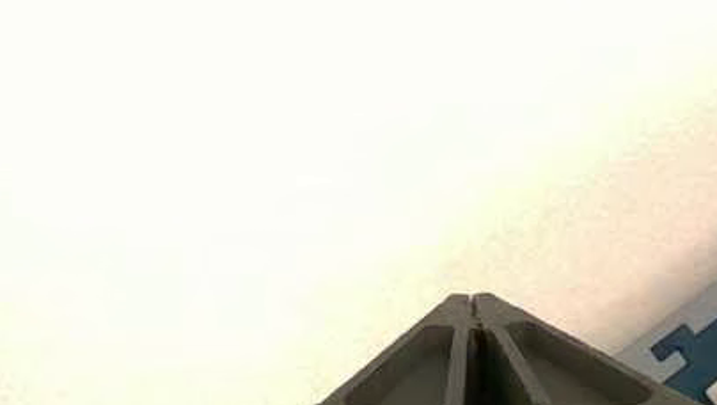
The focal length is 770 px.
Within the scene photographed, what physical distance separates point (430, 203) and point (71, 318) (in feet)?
0.547

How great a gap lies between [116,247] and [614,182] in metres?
0.239

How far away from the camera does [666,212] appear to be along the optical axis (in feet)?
1.206

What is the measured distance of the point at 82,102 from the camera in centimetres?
39.1

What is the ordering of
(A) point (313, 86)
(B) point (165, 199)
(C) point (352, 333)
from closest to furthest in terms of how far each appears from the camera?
(C) point (352, 333)
(B) point (165, 199)
(A) point (313, 86)

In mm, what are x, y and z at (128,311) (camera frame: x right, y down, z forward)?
(-99, 47, 342)

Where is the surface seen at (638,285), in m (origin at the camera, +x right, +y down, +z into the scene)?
(0.131, 0.039, 0.350)

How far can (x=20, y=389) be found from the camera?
0.327 m

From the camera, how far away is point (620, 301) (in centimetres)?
34.7

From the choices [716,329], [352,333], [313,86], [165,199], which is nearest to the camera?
[716,329]

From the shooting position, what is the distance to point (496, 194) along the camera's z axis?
0.370m

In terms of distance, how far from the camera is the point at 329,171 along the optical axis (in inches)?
14.75

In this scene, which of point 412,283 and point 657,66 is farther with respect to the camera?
point 657,66

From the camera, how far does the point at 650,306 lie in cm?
34.6

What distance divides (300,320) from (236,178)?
0.254 ft

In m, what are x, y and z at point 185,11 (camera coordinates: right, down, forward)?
(-0.092, -0.102, 0.419)

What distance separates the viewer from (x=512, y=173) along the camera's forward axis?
37.6 cm

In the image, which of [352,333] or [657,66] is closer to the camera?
[352,333]

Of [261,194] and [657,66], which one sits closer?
[261,194]

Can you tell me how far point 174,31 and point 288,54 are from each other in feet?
0.202

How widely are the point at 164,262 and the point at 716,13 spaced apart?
330 mm

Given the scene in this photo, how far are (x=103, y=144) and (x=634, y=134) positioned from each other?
265 mm

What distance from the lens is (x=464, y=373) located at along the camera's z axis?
102 millimetres
